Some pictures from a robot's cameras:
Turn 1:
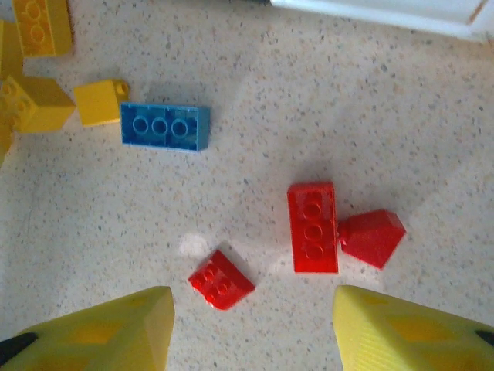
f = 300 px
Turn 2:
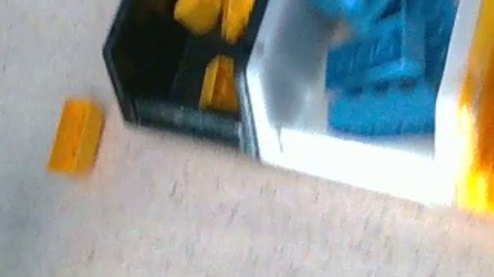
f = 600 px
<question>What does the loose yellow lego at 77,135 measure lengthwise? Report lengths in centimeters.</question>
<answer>~6.4 cm</answer>
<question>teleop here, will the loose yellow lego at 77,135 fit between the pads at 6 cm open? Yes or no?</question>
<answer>Yes</answer>
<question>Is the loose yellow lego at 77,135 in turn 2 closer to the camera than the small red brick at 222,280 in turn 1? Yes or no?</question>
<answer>No</answer>
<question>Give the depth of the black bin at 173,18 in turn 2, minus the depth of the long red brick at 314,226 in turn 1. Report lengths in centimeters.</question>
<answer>25.3 cm</answer>
